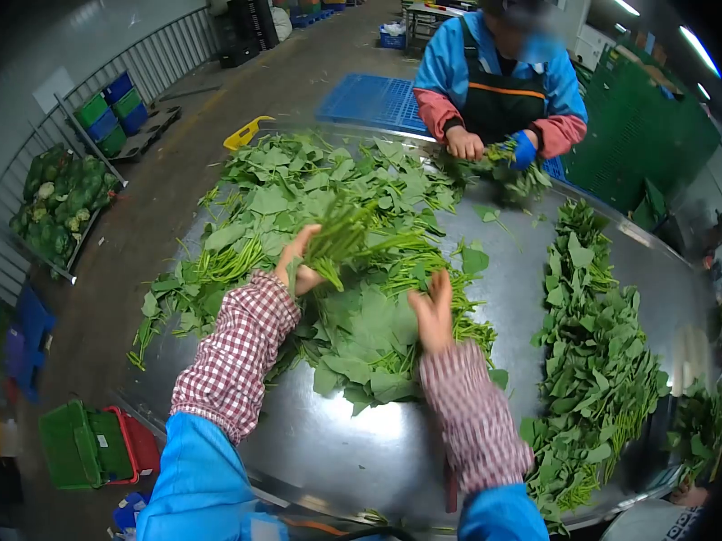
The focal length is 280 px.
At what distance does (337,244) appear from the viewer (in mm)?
372

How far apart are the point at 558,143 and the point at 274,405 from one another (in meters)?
0.95

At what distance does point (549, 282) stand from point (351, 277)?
0.52 metres

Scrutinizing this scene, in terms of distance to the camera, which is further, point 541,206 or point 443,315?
point 541,206

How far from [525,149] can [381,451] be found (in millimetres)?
761

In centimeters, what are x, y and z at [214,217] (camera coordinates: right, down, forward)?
(-44.3, -16.6, 74.9)

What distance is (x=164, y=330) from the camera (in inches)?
23.32

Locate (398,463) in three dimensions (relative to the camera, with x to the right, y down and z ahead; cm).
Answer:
(8.7, 39.9, 47.1)

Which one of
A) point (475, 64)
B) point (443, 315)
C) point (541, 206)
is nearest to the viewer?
point (443, 315)

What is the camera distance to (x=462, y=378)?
32.7 cm

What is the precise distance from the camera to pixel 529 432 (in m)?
0.47

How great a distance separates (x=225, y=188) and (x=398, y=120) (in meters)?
1.69

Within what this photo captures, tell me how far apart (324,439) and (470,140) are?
77.8 cm

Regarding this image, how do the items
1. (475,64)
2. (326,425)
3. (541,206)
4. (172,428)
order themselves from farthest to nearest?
(541,206), (475,64), (326,425), (172,428)

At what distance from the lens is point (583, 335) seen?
49.3 centimetres

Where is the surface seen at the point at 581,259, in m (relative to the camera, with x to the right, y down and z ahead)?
(0.606, -0.034, 0.581)

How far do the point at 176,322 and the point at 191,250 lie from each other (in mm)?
221

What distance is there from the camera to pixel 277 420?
50.9 centimetres

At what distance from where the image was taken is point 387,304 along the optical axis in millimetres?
504

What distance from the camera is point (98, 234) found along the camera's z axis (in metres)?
1.78

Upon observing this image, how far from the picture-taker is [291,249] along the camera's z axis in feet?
1.27

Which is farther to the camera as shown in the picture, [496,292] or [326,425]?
[496,292]

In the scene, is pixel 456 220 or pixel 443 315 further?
pixel 456 220
